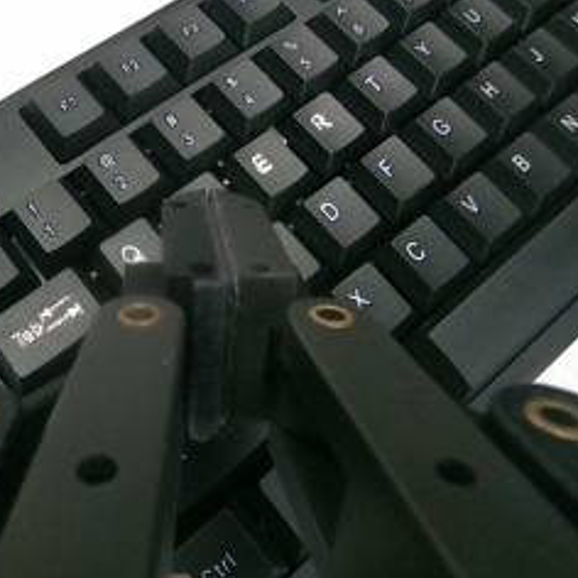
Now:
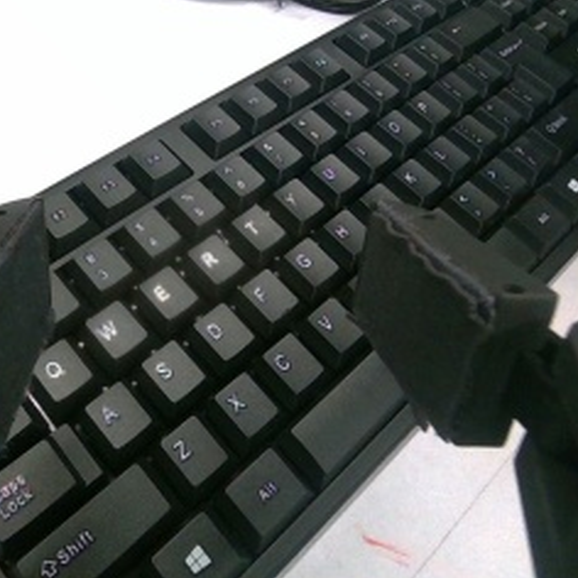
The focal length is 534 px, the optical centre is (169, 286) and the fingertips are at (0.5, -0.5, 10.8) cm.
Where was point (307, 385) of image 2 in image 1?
[447, 280]
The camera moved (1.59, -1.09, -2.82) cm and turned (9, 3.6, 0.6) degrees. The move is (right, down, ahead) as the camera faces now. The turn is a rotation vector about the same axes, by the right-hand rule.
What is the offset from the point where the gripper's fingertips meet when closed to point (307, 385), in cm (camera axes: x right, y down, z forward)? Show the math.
In image 1: (447, 280)
Lens distortion: small
Without the rotation = (447, 280) rotated by (-9, -3.6, -0.6) degrees = (408, 361)
Shift in x = 408 - 307 = 101 px
Pixels from centre = 408 - 169 = 239 px
Depth = (focal length * move right - pixels from centre * move ahead) / shift = (534 * 1.59 - 239 * (-2.82)) / 101 = (849.06 - (-673.98)) / 101 = 1523.04 / 101 = 15.1 cm
Right of the camera = (x - centre x) * depth / focal length = (307 - 169) * 15.1 / 534 = 3.9 cm
Down from the camera = (y - centre y) * depth / focal length = (385 - 286) * 15.1 / 534 = 2.8 cm
From the fingertips = (right, down, depth) - fingertips = (3.9, 2.8, 15.1) - (0.5, -0.5, 10.8) = (3.4, 3.3, 4.3) cm
Between the fingers? no
